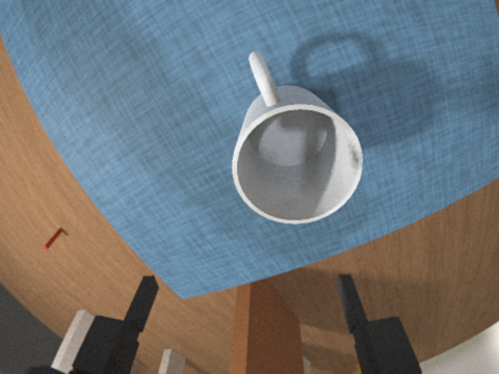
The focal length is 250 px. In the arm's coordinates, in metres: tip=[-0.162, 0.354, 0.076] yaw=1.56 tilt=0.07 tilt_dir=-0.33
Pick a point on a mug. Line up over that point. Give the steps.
Mug: at (293, 153)
Going straight down, the gripper lands at: (251, 204)
Offset right in the image ≈ 0.037 m
Offset up in the image ≈ 0.000 m
Image right, in the arm's axes = (cos(yaw), sin(yaw)) = (cos(1.56), sin(1.56)) = (0.011, 1.000)
Image up, in the arm's axes = (-sin(yaw), cos(yaw)) = (-1.000, 0.011)
Move = offset right × image right + offset up × image up = 0.037 × (0.011, 1.000) + 0.000 × (-1.000, 0.011) = (0.000, 0.037) m
Target = tip + move = (-0.162, 0.354) + (0.000, 0.037) = (-0.162, 0.391) m
Length of the move = √(0.000² + 0.037²) = 0.037 m
Already lined up (within 0.02 m)? 0.037 ≥ 0.02, so no
